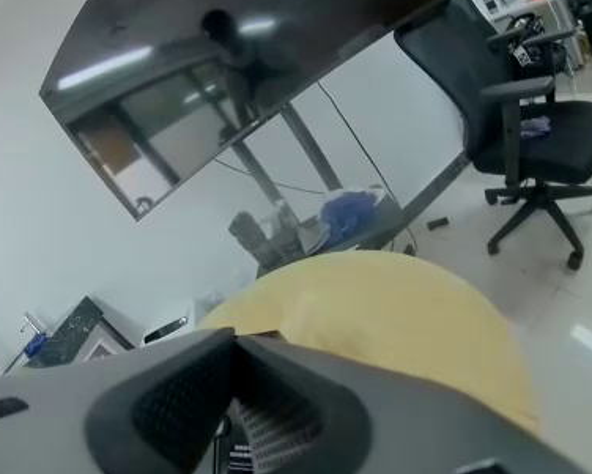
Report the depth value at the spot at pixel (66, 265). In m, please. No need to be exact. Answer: ~0.84 m
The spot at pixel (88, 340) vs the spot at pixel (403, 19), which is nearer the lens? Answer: The spot at pixel (403, 19)
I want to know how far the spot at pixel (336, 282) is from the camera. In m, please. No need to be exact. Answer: ~0.38 m
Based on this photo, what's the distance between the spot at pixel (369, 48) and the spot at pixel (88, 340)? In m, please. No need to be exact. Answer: ~2.17 m
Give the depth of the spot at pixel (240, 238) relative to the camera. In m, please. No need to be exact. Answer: ~0.65 m
